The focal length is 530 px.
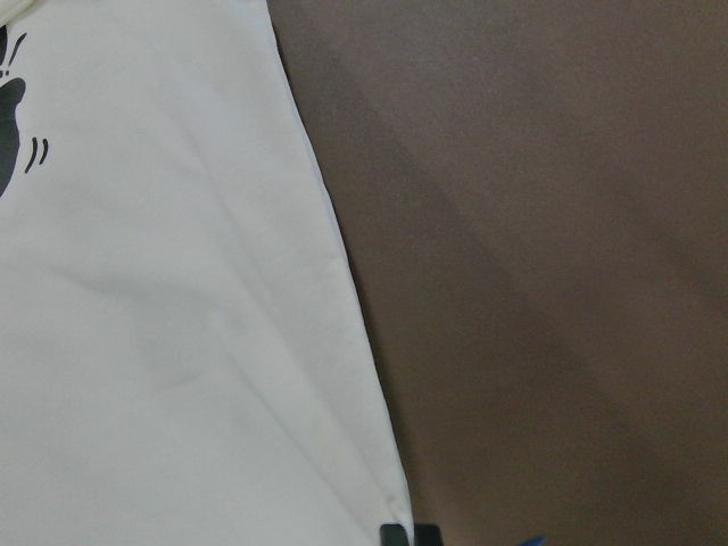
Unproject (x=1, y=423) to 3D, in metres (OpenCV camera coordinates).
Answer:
(-0.187, 0.079, 0.270)

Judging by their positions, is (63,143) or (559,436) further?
(63,143)

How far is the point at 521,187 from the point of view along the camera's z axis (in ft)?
0.716

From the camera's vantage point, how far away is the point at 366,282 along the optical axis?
0.229 metres

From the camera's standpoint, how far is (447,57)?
0.779 feet

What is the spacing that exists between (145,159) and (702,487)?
0.282m

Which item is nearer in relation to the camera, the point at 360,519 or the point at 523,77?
the point at 360,519

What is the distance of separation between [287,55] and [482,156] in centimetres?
11.2

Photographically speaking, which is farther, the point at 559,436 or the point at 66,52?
the point at 66,52

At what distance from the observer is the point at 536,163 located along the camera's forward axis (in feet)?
0.717

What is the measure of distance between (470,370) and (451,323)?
0.020m

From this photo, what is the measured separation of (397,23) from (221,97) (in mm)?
95

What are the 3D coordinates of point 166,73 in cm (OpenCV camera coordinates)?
(-10.5, -10.5, 27.8)

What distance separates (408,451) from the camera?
0.213 meters

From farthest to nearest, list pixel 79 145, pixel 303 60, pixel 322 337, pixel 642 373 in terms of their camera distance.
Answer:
1. pixel 79 145
2. pixel 303 60
3. pixel 322 337
4. pixel 642 373

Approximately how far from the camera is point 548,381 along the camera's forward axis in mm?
203

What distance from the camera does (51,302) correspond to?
0.273 metres

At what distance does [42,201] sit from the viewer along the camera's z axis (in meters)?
0.286

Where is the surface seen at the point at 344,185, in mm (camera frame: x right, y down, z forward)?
(-10, -39, 240)

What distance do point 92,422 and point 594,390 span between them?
0.228 m

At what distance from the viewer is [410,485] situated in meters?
0.210

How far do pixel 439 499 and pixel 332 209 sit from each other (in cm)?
13.0

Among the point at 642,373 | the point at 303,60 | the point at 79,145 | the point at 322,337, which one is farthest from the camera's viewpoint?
the point at 79,145
